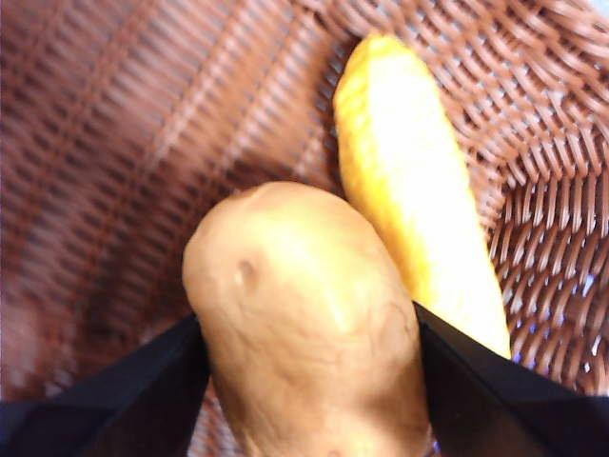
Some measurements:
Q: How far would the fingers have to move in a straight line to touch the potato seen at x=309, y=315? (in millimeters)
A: 45
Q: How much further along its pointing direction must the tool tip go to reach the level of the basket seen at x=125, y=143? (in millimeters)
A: 33
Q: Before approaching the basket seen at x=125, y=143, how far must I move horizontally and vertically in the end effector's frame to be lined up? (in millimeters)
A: left: 63; up: 47
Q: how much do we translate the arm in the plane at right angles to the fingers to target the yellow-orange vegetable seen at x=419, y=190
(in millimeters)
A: right: 35; up: 34
